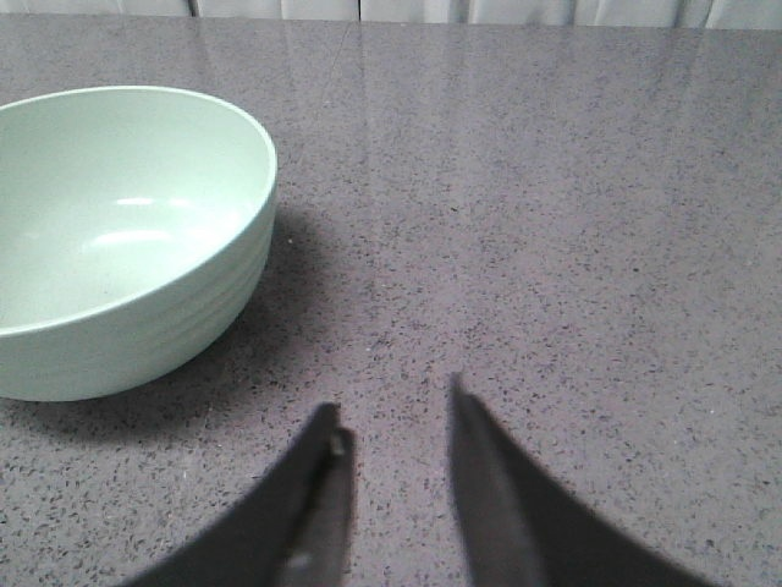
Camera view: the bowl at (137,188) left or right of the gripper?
left
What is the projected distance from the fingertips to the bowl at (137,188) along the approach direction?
roughly 11.0 in
